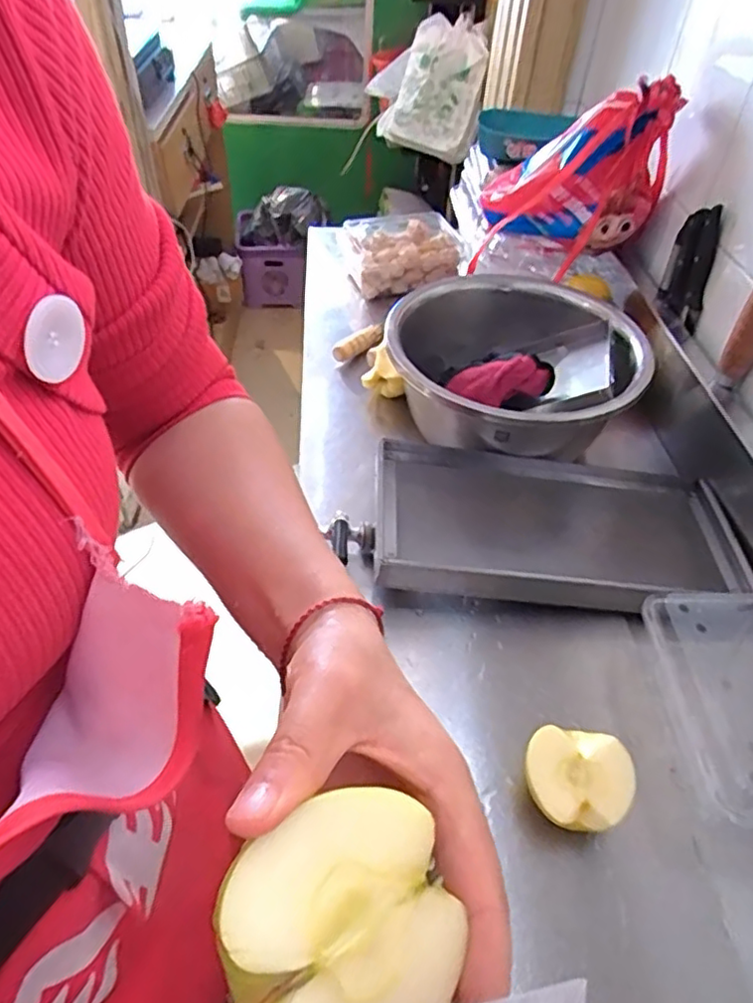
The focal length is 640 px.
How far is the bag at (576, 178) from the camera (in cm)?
80.8
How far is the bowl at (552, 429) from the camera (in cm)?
71.9
